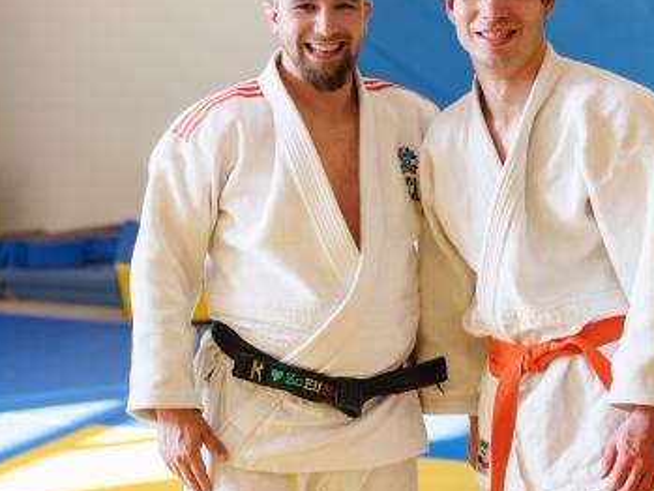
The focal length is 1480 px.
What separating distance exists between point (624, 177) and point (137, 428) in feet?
11.4

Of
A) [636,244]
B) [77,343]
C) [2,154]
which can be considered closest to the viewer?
[636,244]

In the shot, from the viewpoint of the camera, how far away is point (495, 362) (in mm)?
2509

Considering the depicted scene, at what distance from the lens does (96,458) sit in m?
5.05

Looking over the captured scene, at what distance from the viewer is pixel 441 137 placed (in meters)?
2.56

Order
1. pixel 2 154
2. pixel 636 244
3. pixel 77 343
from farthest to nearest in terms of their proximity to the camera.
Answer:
1. pixel 2 154
2. pixel 77 343
3. pixel 636 244

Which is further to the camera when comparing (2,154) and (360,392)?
(2,154)

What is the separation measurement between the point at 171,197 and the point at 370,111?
15.4 inches

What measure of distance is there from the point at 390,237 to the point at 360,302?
0.44ft

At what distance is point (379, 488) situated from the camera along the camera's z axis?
260 cm

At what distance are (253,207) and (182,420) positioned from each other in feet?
1.27

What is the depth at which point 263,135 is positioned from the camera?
258 cm

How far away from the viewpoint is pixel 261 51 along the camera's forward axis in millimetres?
8869

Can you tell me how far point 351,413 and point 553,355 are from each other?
0.38 metres

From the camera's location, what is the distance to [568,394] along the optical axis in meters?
2.42

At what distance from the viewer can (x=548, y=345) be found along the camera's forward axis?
241 cm

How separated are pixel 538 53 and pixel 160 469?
2.80 m

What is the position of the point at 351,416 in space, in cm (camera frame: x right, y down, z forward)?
(4, 30, 257)

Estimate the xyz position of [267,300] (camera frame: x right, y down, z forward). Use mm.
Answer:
(-104, 96, 2568)

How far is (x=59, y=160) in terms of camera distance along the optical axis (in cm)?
956

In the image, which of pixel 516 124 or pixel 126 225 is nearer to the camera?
pixel 516 124

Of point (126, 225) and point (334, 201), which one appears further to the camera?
point (126, 225)

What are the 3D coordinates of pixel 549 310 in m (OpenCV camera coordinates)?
(0.37, 0.11, 2.41)
